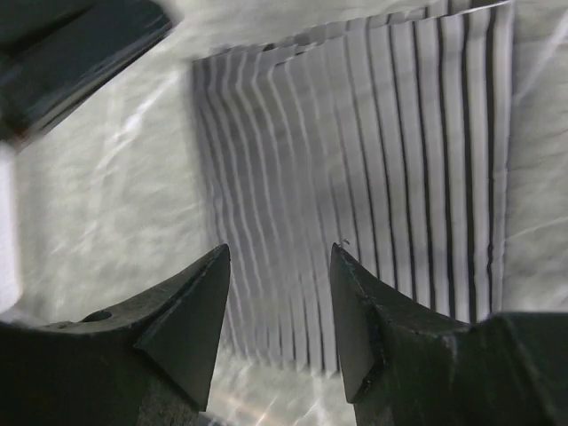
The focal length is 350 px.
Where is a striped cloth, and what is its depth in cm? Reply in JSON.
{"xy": [356, 133], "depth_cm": 21.8}
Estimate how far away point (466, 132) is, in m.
0.190
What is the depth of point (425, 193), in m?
0.205
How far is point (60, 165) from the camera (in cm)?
37.0
